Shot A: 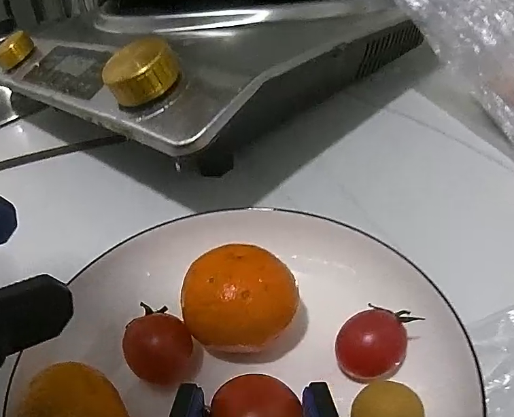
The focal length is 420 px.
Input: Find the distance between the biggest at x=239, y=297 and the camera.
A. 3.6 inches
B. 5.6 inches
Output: B. 5.6 inches
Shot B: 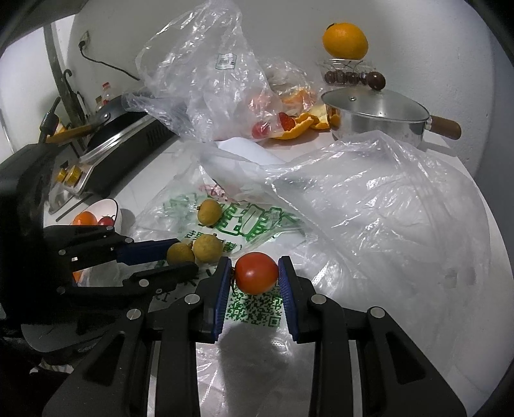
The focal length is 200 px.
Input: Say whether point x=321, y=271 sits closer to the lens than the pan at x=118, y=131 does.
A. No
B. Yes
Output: B. Yes
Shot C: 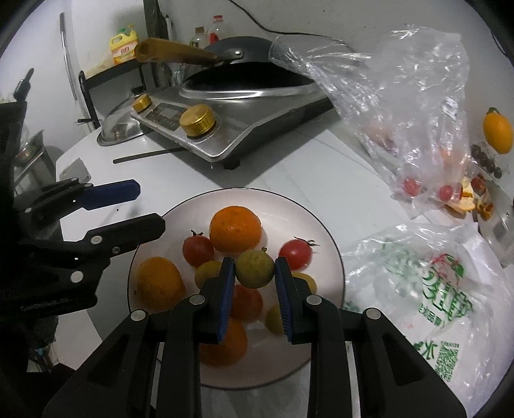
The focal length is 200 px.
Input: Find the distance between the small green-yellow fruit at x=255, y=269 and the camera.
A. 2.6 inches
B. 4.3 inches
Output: B. 4.3 inches
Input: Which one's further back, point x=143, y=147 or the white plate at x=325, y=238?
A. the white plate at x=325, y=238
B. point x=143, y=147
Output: B. point x=143, y=147
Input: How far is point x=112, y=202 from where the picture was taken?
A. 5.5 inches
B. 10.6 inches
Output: A. 5.5 inches
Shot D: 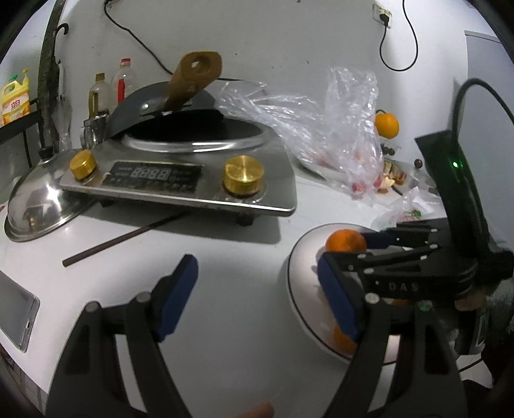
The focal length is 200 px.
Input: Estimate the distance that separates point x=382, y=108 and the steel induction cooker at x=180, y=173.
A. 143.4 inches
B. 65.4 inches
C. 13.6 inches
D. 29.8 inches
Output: D. 29.8 inches
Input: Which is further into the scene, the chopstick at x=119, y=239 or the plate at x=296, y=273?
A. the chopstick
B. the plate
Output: A. the chopstick
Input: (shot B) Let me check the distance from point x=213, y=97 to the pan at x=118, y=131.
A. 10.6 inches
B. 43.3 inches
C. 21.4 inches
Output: A. 10.6 inches
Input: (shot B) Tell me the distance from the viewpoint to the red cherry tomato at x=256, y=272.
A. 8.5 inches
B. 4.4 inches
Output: B. 4.4 inches
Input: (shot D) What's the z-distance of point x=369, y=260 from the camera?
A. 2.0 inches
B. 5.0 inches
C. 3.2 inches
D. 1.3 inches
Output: B. 5.0 inches
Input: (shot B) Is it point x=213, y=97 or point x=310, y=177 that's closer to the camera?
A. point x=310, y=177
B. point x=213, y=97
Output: A. point x=310, y=177
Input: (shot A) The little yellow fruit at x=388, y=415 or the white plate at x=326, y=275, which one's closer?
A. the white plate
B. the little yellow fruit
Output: B. the little yellow fruit
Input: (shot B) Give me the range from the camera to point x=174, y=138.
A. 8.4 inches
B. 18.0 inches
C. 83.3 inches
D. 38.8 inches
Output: B. 18.0 inches
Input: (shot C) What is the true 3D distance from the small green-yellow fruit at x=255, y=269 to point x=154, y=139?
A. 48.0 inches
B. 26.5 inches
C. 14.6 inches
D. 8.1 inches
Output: C. 14.6 inches
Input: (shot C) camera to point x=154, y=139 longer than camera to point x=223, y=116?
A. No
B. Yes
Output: B. Yes
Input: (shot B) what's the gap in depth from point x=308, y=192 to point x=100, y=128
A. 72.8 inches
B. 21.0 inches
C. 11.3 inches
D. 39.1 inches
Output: C. 11.3 inches
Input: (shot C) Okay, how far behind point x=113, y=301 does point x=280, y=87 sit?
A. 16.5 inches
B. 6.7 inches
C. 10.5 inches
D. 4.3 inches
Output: D. 4.3 inches
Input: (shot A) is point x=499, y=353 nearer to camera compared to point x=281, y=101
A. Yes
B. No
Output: A. Yes
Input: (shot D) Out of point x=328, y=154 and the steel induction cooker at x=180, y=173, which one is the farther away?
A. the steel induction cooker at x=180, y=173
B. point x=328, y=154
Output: B. point x=328, y=154
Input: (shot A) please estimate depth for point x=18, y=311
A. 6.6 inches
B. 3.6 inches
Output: B. 3.6 inches
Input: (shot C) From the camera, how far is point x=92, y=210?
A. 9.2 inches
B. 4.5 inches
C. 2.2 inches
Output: A. 9.2 inches
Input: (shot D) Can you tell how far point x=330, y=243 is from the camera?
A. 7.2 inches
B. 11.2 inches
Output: A. 7.2 inches
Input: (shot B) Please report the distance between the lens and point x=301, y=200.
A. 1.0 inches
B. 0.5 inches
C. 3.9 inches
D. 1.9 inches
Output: C. 3.9 inches
